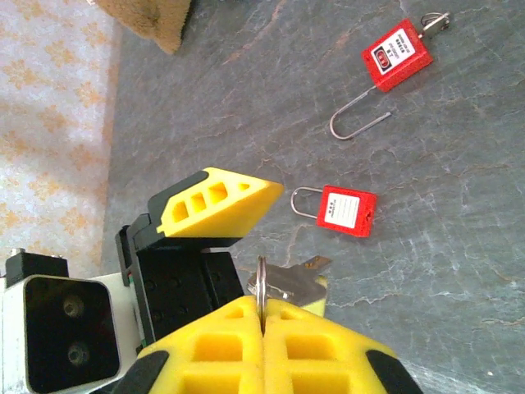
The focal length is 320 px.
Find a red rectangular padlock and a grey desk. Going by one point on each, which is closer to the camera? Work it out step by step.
Red rectangular padlock: at (348, 211), depth: about 27.9 cm
Grey desk: at (459, 271), depth: about 23.7 cm
Depths: 23.7 < 27.9
Closer to the camera: grey desk
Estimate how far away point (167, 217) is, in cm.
16.5
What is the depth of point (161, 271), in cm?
17.2
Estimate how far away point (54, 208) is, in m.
0.667
